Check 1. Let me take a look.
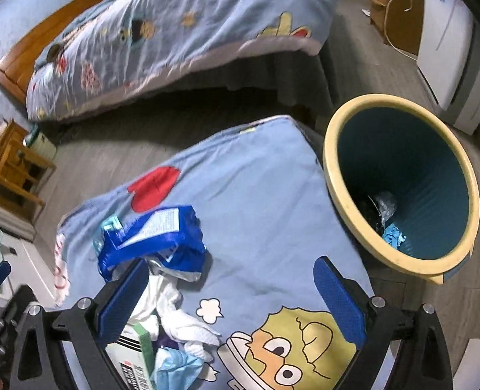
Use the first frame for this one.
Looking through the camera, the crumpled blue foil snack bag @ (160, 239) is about 0.194 m away.
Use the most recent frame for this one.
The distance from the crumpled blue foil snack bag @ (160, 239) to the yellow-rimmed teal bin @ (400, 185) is 0.456 m.
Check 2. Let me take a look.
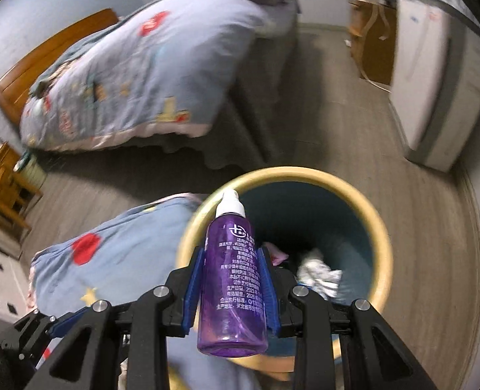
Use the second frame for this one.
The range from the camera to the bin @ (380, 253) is 0.195 m.
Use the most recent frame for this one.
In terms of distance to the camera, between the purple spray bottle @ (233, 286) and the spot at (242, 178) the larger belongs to the spot at (242, 178).
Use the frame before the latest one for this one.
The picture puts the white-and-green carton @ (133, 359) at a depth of 0.145 m.
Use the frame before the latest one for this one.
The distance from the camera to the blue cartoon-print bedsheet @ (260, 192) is 0.245 m.
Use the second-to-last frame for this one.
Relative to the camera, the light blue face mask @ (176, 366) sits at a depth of 0.141 m.
